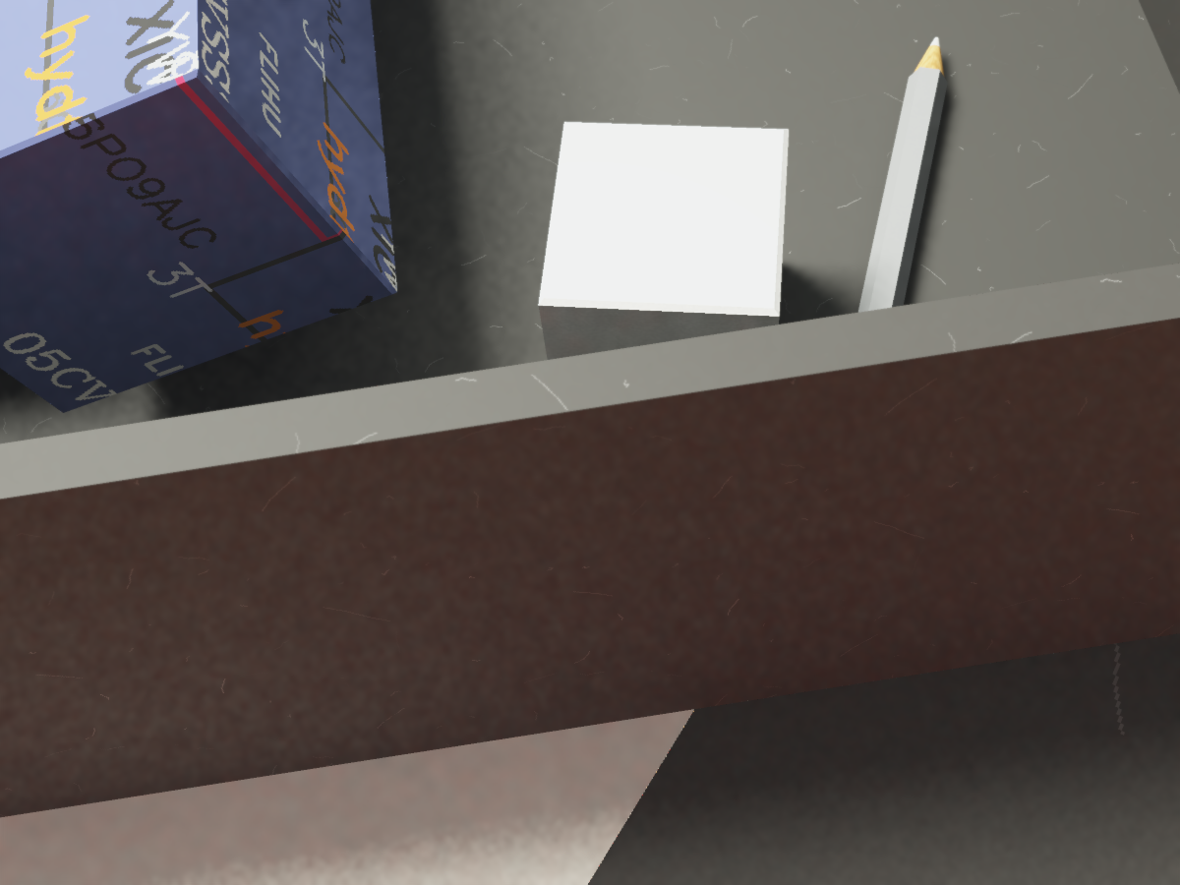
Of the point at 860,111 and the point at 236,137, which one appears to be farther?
the point at 860,111

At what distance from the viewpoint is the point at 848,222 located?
37.1 cm

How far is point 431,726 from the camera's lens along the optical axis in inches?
12.01

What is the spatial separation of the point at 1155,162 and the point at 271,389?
0.699 ft

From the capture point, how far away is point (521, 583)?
0.842 ft

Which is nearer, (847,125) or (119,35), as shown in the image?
(119,35)

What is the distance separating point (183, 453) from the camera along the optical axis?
0.214 m

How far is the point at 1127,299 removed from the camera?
216 mm

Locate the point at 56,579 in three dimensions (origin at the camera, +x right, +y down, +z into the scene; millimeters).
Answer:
(-79, 20, 234)

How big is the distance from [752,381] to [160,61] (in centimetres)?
11.5

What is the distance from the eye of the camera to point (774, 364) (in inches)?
8.45

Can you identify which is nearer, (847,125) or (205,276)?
(205,276)

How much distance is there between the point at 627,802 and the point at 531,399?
0.399 feet

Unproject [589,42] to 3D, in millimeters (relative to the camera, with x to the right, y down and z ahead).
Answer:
(0, -102, 405)

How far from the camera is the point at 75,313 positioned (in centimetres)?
30.0

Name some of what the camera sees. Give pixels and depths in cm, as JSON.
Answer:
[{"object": "block", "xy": [662, 235], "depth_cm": 31.5}]

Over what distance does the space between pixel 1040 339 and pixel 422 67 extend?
0.761ft

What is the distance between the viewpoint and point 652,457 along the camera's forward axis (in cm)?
22.7
